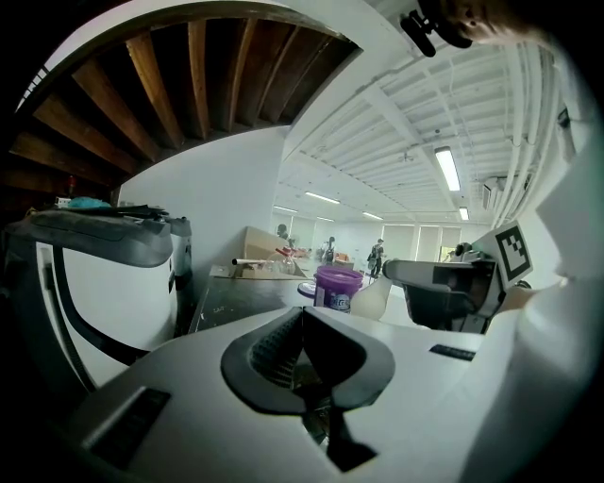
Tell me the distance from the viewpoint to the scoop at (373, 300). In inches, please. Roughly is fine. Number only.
7

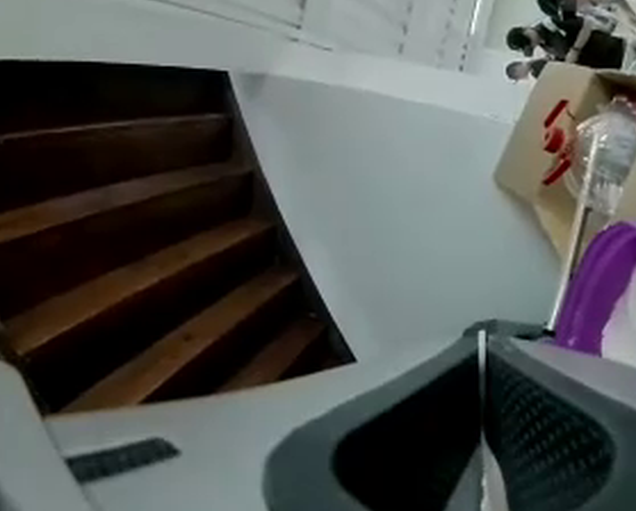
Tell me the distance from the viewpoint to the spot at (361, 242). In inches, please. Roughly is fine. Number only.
66

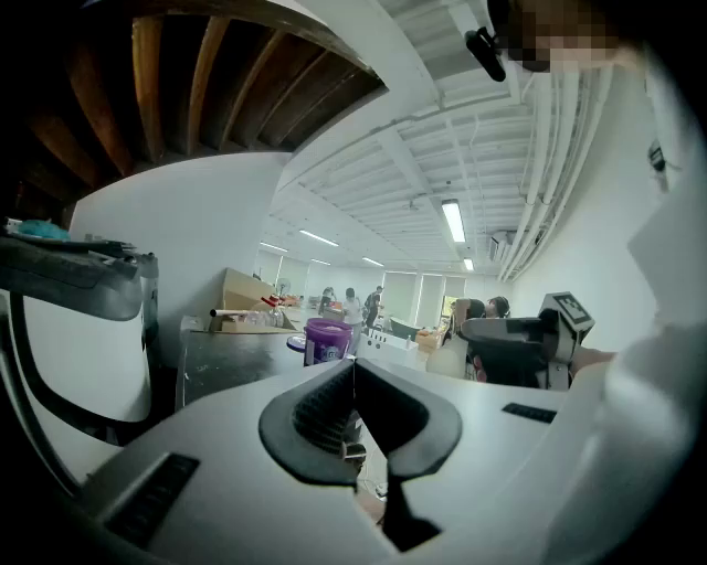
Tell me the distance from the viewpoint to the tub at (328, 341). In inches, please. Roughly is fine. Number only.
19

